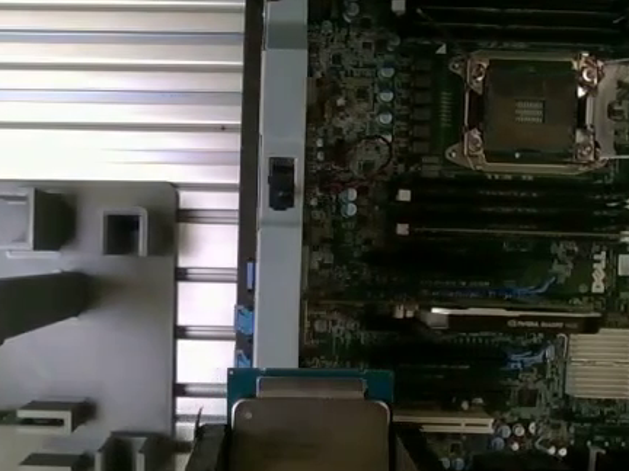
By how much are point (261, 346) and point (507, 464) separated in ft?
0.757

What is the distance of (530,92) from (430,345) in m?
0.172

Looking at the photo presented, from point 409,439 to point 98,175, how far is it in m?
0.302

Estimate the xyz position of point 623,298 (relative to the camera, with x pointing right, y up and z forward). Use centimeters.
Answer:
(19.9, -4.1, 38.5)

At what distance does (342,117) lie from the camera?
371 mm

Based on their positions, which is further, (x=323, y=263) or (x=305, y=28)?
(x=323, y=263)

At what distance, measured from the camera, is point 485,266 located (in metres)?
0.376

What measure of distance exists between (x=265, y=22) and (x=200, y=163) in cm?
16.6

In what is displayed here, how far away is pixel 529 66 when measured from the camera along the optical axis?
38.0 cm

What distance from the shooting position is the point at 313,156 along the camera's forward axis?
0.367 meters

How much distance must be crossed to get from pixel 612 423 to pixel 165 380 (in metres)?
0.294

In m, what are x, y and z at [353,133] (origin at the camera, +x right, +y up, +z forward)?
(0.024, 0.064, 0.371)

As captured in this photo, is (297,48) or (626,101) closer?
(297,48)

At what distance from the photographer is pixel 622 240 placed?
37.1 centimetres

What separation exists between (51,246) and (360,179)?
0.203 m

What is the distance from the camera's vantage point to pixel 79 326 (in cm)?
37.0

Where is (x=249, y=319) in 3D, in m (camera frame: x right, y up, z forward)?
(-0.028, -0.036, 0.243)

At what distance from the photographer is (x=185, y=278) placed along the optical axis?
38.2 cm

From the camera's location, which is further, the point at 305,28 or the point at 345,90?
the point at 345,90

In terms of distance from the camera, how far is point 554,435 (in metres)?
0.377

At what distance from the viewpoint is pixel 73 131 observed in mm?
379
